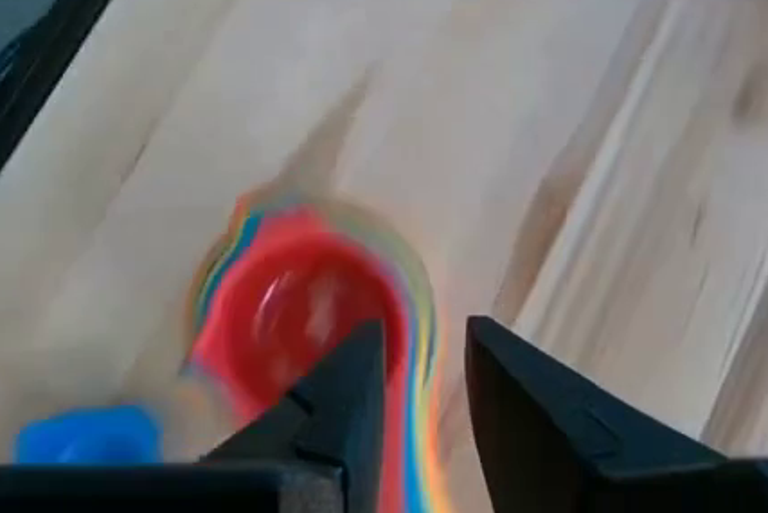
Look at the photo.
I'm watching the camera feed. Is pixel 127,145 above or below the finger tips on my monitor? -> above
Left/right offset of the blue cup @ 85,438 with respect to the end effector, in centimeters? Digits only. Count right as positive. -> -12.4
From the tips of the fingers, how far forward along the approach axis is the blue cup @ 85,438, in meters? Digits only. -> 0.088
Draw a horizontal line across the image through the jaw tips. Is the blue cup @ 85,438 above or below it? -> below
